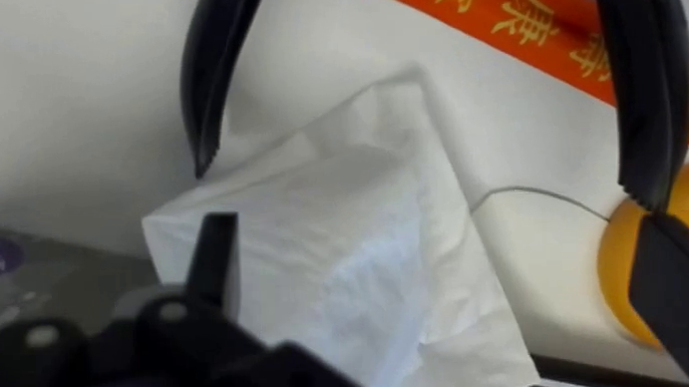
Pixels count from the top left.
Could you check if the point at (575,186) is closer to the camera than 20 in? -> Yes
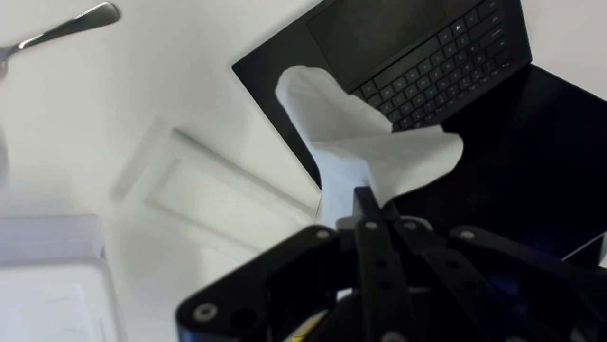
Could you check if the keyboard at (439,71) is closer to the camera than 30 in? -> Yes
